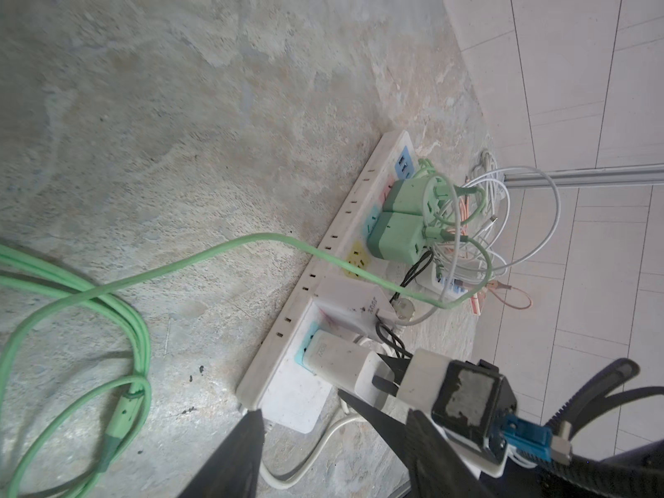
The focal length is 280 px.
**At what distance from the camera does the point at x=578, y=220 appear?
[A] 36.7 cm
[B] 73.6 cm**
[B] 73.6 cm

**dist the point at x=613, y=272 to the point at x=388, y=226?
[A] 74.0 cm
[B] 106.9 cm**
[A] 74.0 cm

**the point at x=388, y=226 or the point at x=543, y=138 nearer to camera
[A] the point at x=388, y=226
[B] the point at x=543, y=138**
[A] the point at x=388, y=226

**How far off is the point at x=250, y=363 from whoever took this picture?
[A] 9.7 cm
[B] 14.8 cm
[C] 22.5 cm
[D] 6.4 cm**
[C] 22.5 cm

